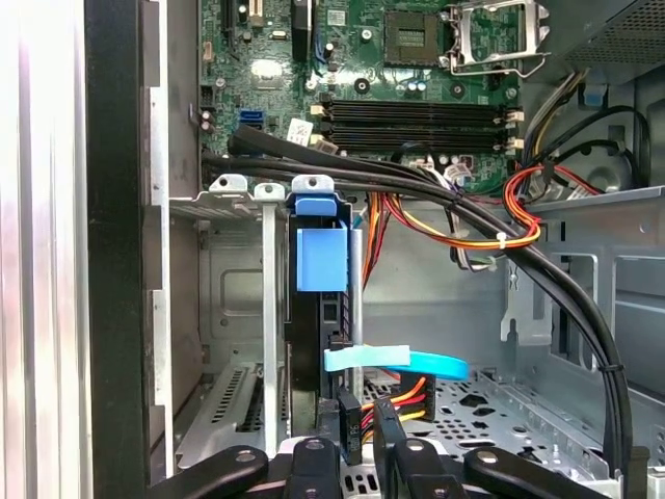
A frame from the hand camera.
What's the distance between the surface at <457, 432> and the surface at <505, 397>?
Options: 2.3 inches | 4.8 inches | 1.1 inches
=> 2.3 inches
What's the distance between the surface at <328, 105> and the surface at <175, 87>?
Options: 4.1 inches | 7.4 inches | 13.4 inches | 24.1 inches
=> 4.1 inches
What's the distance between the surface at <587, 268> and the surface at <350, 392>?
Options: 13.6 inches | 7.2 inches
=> 7.2 inches
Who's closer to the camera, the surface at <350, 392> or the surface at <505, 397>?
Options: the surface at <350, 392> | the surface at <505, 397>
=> the surface at <350, 392>
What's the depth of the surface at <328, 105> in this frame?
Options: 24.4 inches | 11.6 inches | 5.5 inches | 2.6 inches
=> 11.6 inches
